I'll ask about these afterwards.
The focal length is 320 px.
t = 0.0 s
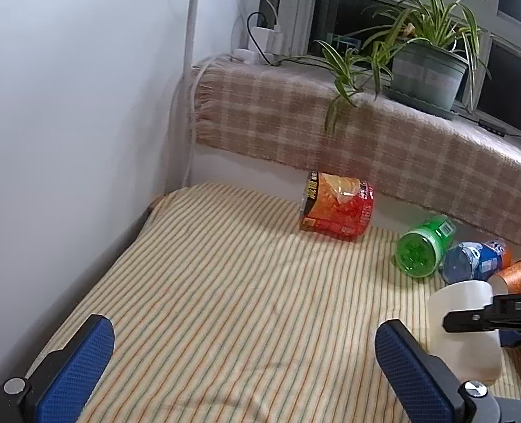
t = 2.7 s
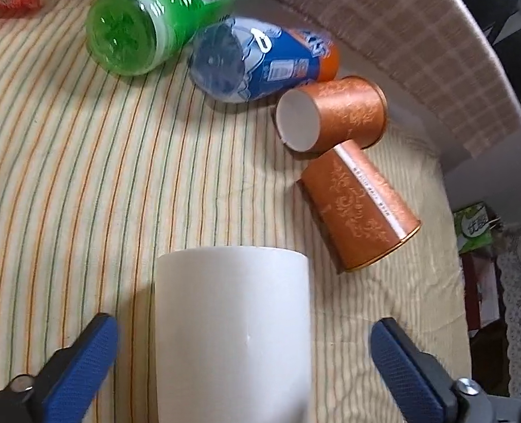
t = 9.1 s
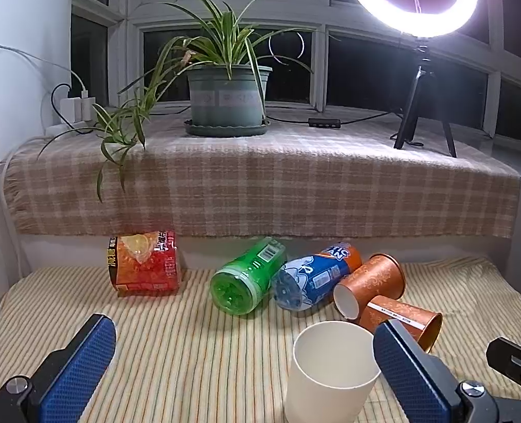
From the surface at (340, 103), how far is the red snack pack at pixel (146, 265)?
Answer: 1047 mm.
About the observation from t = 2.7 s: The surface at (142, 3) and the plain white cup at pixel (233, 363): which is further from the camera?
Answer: The surface at (142, 3).
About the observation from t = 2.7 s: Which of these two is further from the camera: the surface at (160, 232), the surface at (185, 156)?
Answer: The surface at (185, 156).
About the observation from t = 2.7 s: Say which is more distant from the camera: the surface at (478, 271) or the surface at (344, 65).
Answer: The surface at (478, 271).
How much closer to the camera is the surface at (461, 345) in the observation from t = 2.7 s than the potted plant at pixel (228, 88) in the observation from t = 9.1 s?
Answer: 120 mm.
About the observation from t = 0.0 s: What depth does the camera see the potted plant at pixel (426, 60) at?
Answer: 440 mm.
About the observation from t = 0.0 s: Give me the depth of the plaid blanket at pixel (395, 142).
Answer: 430 mm.
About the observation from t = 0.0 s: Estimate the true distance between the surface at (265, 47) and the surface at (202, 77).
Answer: 215 mm.
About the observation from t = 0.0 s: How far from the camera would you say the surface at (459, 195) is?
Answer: 429 mm.
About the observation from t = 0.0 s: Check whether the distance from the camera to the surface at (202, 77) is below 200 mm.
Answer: No.
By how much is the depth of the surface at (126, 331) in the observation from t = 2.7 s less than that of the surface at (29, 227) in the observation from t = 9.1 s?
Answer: 288 mm.
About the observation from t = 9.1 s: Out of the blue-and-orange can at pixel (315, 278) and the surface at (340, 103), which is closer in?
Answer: The blue-and-orange can at pixel (315, 278).
